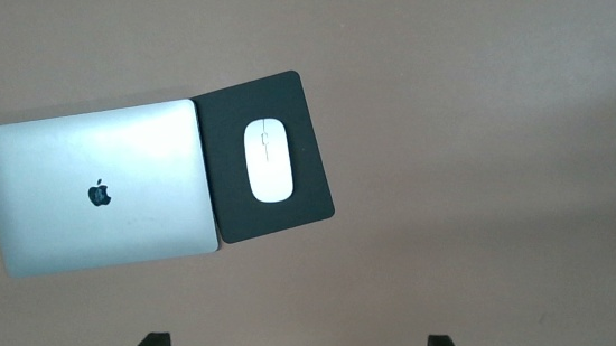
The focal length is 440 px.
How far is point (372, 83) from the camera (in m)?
0.59
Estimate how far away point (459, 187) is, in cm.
61.0
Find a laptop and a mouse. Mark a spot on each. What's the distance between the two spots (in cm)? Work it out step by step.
Laptop: at (100, 188), depth ≈ 58.8 cm
Mouse: at (263, 138), depth ≈ 58.1 cm
Offset across the image ≈ 23.4 cm
Depth offset = 58.8 - 58.1 = 0.7 cm
Total distance = sqrt(offset across the image^2 + depth offset^2) = sqrt(23.4^2 + 0.7^2) = 23.4 cm
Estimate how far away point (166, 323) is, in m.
0.63
